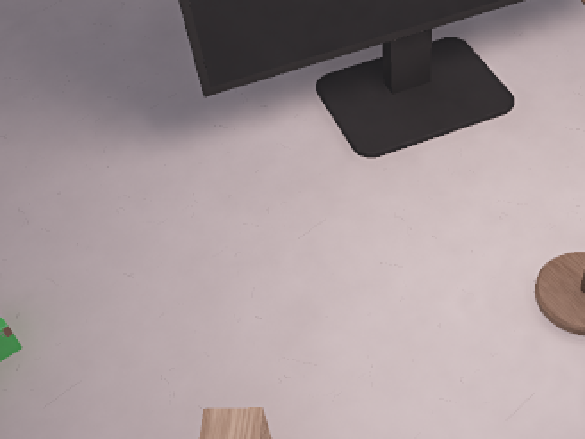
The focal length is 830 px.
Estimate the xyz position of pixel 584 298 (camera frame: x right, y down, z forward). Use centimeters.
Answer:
(29.3, 7.9, 80.2)

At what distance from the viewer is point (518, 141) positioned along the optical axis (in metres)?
0.987

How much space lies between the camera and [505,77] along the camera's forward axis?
1.071 m

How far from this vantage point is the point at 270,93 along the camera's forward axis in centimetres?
110.1

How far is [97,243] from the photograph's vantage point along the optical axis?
3.128ft

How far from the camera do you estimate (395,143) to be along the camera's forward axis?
39.15 inches

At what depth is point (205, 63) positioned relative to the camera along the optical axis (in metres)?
0.922

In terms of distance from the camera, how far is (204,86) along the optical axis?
37.08 inches

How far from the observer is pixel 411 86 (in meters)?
1.059

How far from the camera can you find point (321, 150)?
1015 millimetres
